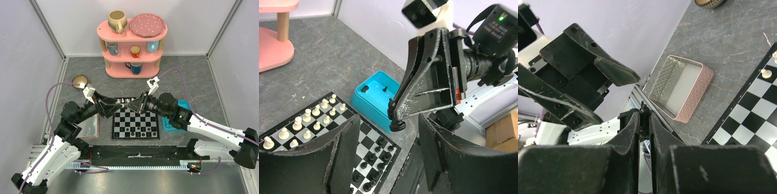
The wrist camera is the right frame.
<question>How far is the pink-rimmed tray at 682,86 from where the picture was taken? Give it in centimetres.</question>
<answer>approx. 51.6 cm</answer>
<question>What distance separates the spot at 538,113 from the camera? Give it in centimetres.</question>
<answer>approx. 66.7 cm</answer>
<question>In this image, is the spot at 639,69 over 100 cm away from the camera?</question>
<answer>no</answer>
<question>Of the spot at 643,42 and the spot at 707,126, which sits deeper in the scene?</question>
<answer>the spot at 643,42</answer>
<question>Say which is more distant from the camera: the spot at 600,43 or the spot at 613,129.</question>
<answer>the spot at 600,43</answer>
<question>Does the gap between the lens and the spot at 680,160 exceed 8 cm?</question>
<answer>no</answer>
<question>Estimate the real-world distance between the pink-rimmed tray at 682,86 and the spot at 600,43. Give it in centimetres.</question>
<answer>approx. 36.7 cm</answer>
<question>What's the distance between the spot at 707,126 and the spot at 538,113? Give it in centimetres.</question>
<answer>approx. 67.2 cm</answer>
